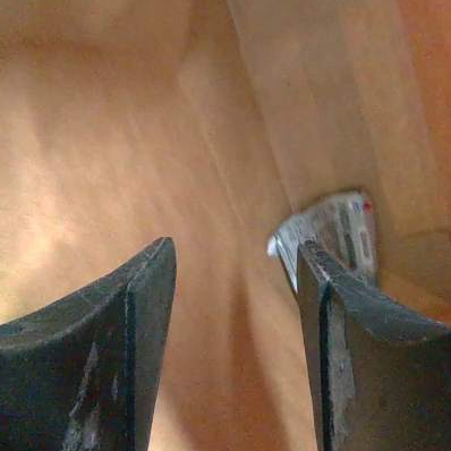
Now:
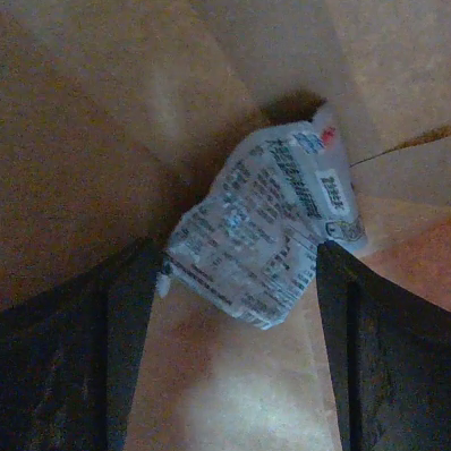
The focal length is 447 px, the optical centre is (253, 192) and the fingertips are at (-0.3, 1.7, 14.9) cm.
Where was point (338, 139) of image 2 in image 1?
[371, 212]
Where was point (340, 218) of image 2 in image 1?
[367, 267]
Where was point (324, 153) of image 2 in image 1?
[363, 214]
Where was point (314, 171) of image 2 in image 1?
[357, 227]
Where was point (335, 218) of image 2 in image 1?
[364, 267]
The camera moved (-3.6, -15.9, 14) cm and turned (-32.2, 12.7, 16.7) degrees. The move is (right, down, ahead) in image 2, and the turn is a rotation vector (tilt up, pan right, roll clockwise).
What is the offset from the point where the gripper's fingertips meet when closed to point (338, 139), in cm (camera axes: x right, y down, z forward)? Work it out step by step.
Same point in image 1: (371, 212)
Lens distortion: small
Without the rotation = (371, 212) rotated by (32.2, -12.7, -16.7) degrees = (239, -82)
Parallax in y = -82 - 139 = -221 px
Pixels from centre = -82 - 192 = -274 px
Depth = (focal length * move down - pixels from centre * move ahead) / parallax = (447 * (-15.9) - (-274) * 14) / (-221) = (-7107.3 - (-3836)) / (-221) = -3271.3 / (-221) = 14.8 cm
Right of the camera = (x - centre x) * depth / focal length = (338 - 253) * 14.8 / 447 = 2.8 cm
Down from the camera = (y - centre y) * depth / focal length = (139 - 192) * 14.8 / 447 = -1.8 cm
From the fingertips = (right, down, depth) - fingertips = (2.8, -1.8, 14.8) - (-0.3, 1.7, 14.9) = (3.1, -3.5, -0.1) cm
If I closed now, would that point be between the fingertips? no
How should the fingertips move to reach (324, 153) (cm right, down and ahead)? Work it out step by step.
Same point in image 1: (363, 214)
Lens distortion: small
Without the rotation = (363, 214) rotated by (32.2, -12.7, -16.7) degrees = (231, -77)
Parallax in y = -77 - 153 = -230 px
Pixels from centre = -77 - 192 = -269 px
Depth = (focal length * move down - pixels from centre * move ahead) / parallax = (447 * (-15.9) - (-269) * 14) / (-230) = (-7107.3 - (-3766)) / (-230) = -3341.3 / (-230) = 14.5 cm
Right of the camera = (x - centre x) * depth / focal length = (324 - 253) * 14.5 / 447 = 2.3 cm
Down from the camera = (y - centre y) * depth / focal length = (153 - 192) * 14.5 / 447 = -1.3 cm
From the fingertips = (right, down, depth) - fingertips = (2.3, -1.3, 14.5) - (-0.3, 1.7, 14.9) = (2.6, -3.0, -0.4) cm
If I closed now, would that point be between the fingertips? no
